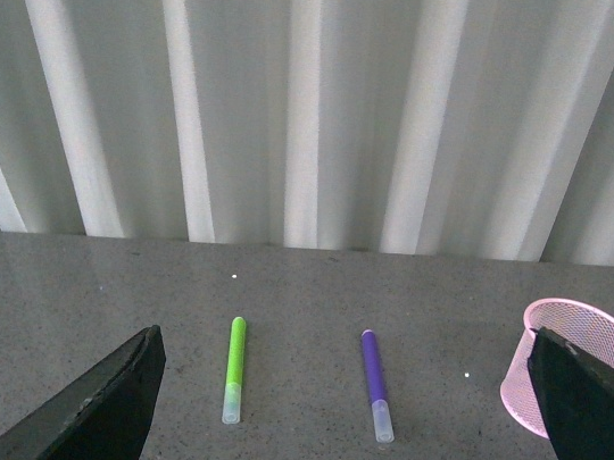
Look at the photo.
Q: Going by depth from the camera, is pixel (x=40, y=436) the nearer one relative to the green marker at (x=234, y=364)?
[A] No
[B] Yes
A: [B] Yes
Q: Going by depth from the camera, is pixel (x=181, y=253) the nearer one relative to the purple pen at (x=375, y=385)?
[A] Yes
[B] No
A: [B] No
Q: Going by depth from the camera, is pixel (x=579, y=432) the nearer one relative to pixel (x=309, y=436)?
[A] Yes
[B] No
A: [A] Yes
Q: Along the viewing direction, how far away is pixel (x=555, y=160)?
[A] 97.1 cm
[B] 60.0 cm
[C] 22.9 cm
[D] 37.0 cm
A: [B] 60.0 cm
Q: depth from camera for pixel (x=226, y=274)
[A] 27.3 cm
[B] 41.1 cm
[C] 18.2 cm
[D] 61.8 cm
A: [D] 61.8 cm
